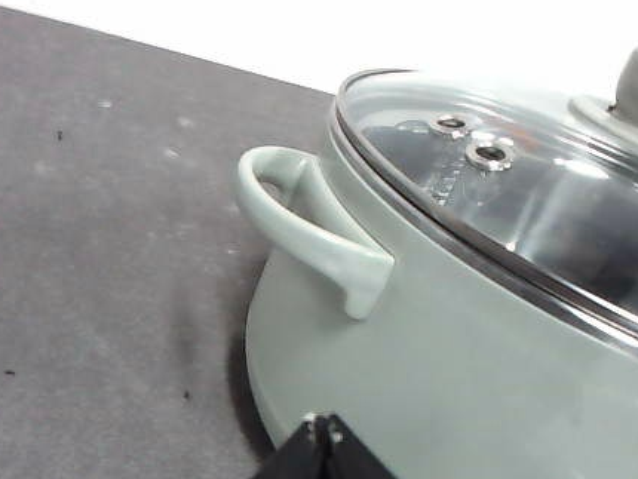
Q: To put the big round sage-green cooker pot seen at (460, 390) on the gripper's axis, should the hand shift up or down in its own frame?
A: It's down.
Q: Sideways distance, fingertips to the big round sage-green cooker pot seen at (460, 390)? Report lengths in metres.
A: Roughly 0.040 metres to the right.
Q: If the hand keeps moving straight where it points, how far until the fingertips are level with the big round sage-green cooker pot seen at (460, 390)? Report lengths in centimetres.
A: About 6.0 centimetres, forward only.
